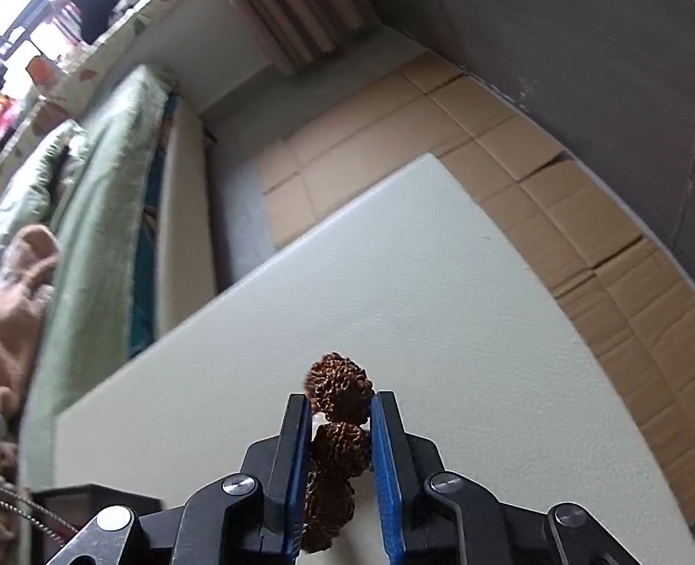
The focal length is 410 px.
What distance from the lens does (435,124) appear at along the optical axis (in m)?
0.953

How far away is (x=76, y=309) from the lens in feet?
1.521

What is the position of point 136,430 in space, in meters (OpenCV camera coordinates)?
(-0.161, 0.112, 0.268)

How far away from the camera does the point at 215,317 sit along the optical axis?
0.285m

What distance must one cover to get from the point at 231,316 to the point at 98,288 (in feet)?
1.219

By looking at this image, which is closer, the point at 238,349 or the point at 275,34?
the point at 238,349

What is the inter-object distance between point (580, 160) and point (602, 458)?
0.748 metres

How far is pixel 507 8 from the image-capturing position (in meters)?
0.585

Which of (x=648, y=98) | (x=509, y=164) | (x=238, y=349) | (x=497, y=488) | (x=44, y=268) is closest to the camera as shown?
(x=497, y=488)

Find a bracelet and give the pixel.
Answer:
(337, 397)

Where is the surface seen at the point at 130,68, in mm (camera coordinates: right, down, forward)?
(-836, -850, 1280)

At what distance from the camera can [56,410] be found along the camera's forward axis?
1.171 feet

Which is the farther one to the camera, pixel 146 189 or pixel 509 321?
pixel 146 189

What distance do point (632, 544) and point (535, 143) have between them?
831 millimetres

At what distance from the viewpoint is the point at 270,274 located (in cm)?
27.8

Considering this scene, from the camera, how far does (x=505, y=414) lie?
0.159 m

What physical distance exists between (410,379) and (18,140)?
193.5cm

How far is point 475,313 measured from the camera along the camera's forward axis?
0.622 feet
